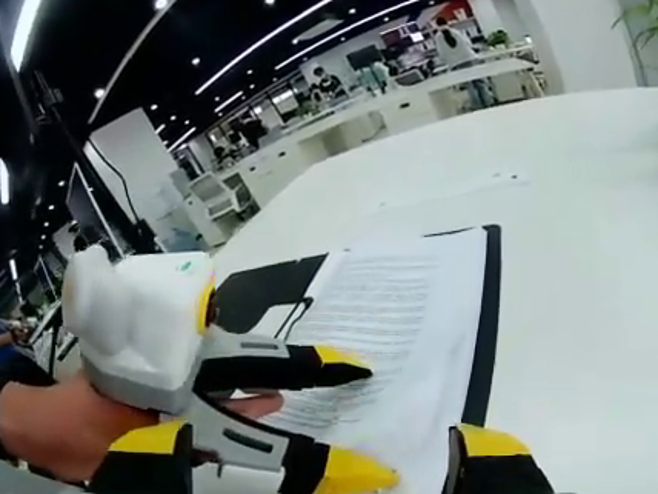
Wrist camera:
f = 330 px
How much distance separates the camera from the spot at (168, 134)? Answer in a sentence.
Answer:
The z-distance from the camera to the spot at (168, 134) is 497.2 cm.
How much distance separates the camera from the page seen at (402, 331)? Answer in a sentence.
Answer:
The z-distance from the camera to the page seen at (402, 331) is 26.2 cm.
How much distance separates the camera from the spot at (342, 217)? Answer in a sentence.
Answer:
The z-distance from the camera to the spot at (342, 217) is 59.0 cm.
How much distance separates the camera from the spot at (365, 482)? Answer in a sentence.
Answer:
The z-distance from the camera to the spot at (365, 482) is 13.6 cm.
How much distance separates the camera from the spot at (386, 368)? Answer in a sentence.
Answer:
The z-distance from the camera to the spot at (386, 368) is 23.3 cm.
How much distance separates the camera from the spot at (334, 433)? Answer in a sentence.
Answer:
The z-distance from the camera to the spot at (334, 433) is 19.8 cm.
